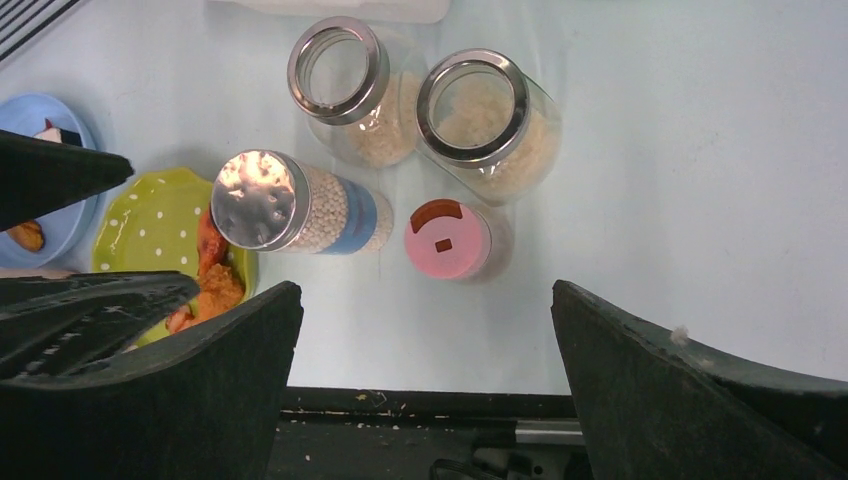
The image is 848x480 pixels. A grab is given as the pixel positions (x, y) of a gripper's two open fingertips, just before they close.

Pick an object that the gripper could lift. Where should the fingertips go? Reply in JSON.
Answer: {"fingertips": [[445, 293], [466, 190]]}

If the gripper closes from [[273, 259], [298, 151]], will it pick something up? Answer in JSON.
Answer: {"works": true}

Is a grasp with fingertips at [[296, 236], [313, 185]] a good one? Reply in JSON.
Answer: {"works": false, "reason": "too_narrow"}

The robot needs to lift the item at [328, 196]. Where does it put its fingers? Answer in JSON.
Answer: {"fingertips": [[272, 267], [298, 143]]}

